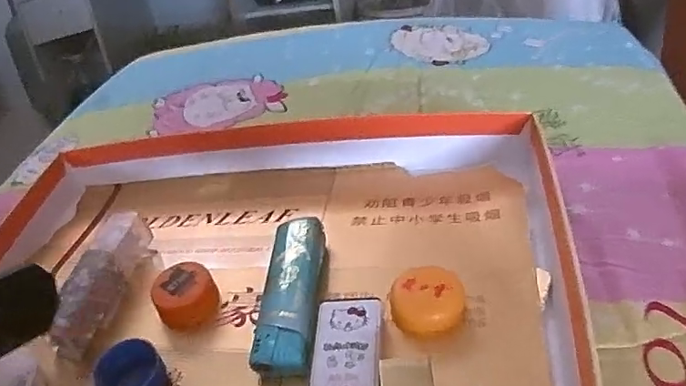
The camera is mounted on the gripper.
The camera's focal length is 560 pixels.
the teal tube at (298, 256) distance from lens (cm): 24.3
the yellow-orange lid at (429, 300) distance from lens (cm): 21.8
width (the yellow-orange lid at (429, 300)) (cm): 3.0
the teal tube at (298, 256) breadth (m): 0.023
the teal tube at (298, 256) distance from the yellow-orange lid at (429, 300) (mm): 62
